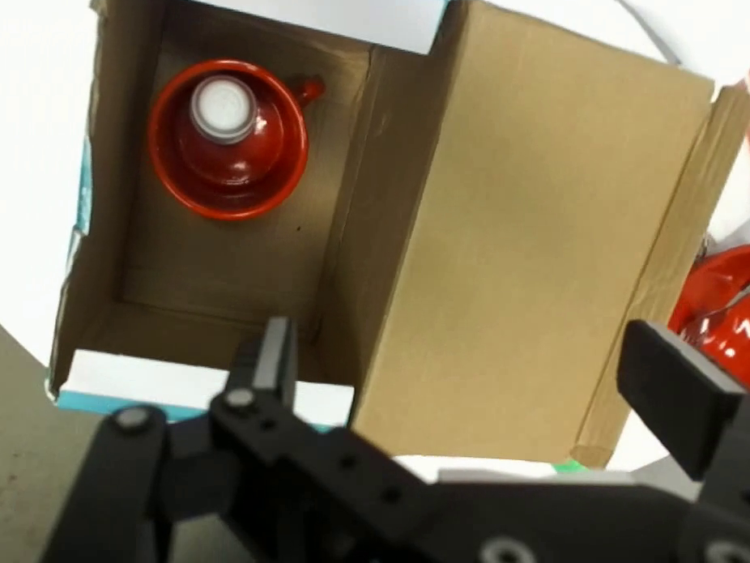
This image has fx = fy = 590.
For a product photo, which of the bottle at pixel (223, 108) or the red cup would fit in the smaller light tent? -> the bottle
If a gripper carried one of them right in front of its camera, which would leave less of the scene visible, the bottle at pixel (223, 108) or the red cup? -> the red cup
